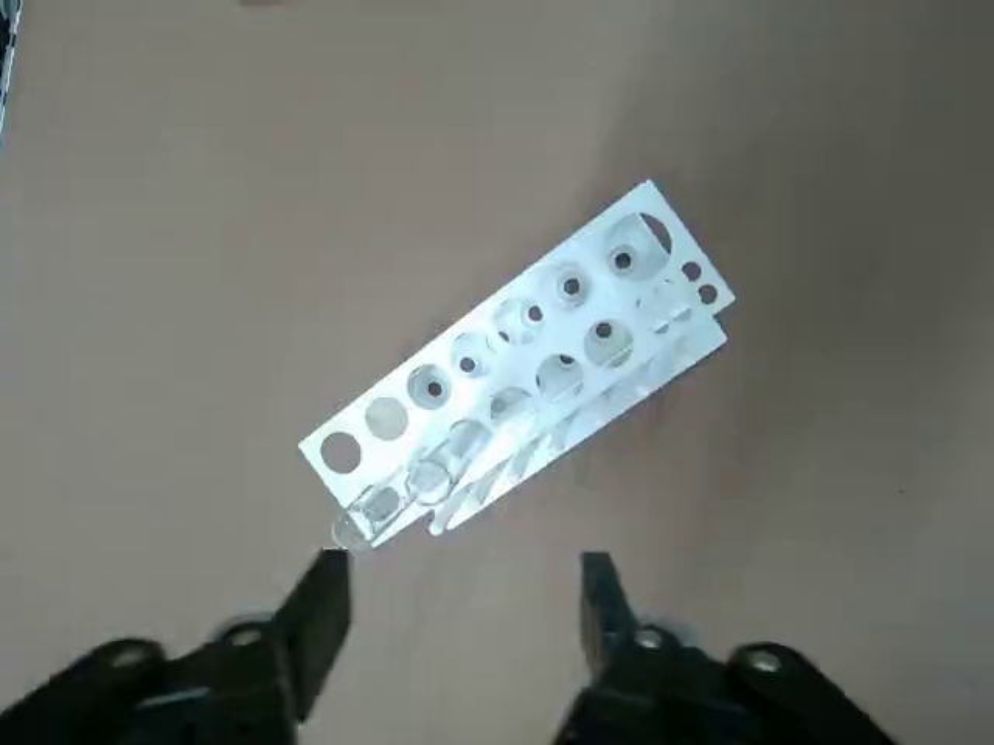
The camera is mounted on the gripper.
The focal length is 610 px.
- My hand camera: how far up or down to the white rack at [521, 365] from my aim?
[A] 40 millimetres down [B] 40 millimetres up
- B
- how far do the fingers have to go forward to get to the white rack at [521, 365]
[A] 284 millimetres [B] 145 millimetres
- B
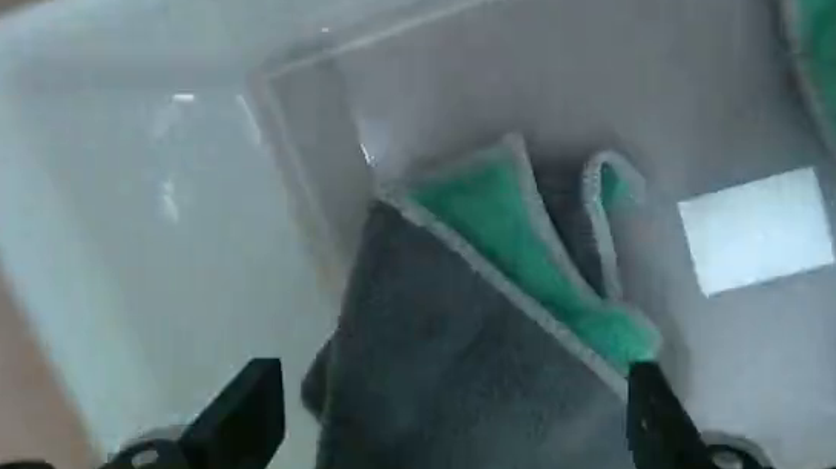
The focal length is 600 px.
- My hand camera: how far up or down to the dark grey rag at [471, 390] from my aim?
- 10 millimetres down.
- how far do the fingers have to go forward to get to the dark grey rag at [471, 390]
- 10 millimetres.
